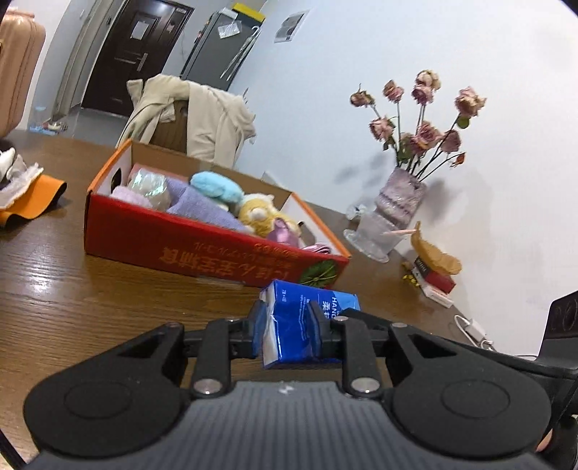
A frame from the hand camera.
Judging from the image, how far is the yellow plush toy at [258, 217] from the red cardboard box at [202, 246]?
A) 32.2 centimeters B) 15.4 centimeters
B) 15.4 centimeters
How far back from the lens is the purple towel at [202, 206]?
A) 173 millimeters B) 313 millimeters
B) 313 millimeters
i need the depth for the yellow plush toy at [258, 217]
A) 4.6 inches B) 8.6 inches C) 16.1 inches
C) 16.1 inches
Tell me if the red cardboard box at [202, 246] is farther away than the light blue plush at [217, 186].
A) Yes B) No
B) No
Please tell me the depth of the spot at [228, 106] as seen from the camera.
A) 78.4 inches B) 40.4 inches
B) 40.4 inches
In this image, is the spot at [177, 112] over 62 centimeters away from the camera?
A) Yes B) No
A) Yes
